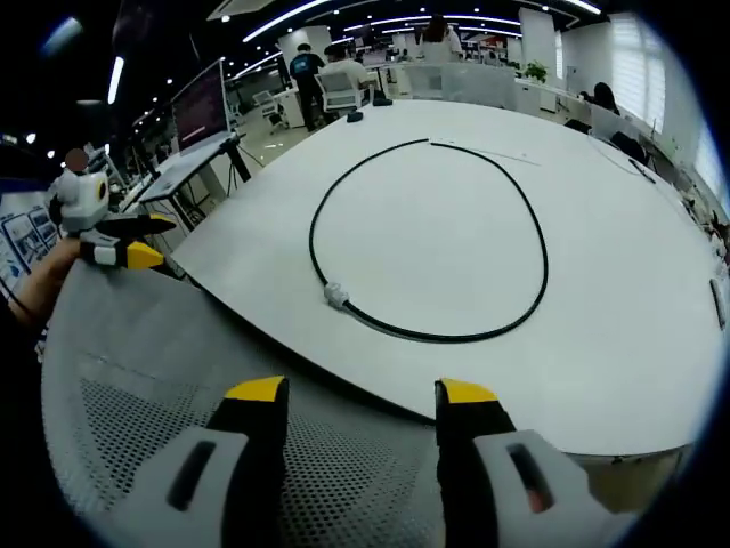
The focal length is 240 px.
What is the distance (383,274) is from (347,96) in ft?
8.956

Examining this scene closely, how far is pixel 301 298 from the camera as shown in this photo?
297mm

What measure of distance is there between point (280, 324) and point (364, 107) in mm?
1053

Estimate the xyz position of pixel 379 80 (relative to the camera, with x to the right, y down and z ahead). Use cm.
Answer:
(19.9, -273.9, 253.0)

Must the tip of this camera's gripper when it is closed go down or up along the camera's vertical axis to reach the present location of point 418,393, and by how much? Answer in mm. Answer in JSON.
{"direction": "down", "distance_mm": 46}

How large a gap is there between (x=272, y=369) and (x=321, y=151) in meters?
0.586

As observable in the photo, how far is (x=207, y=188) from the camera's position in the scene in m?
1.679

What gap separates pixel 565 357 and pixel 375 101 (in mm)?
1142

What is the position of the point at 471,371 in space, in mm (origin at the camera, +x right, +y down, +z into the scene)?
(102, 91, 202)

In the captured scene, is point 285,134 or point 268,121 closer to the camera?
point 285,134

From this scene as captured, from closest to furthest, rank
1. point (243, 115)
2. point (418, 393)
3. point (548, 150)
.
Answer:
point (418, 393), point (548, 150), point (243, 115)

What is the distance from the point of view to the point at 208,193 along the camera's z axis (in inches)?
68.68

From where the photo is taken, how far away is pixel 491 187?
0.371m

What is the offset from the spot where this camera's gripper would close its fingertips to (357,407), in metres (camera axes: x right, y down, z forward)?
(-0.011, 0.064, 0.085)

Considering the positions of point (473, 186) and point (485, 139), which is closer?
point (473, 186)

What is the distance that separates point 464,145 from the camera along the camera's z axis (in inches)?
19.50

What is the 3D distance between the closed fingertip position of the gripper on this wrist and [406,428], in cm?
9.4

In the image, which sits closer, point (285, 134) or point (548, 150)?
point (548, 150)

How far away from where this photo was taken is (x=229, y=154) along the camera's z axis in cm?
59.9

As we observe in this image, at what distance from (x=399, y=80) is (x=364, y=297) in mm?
5390

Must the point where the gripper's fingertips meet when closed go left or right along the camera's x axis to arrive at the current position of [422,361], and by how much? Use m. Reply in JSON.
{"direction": "right", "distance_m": 0.052}

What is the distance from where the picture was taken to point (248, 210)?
1.566 ft

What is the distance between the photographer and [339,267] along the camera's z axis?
0.318 metres

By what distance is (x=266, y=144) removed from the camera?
3.278 m

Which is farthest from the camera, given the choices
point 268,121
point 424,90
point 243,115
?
point 243,115

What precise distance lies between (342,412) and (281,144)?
3753mm

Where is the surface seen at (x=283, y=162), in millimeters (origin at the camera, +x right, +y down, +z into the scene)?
(-237, -333, 618)
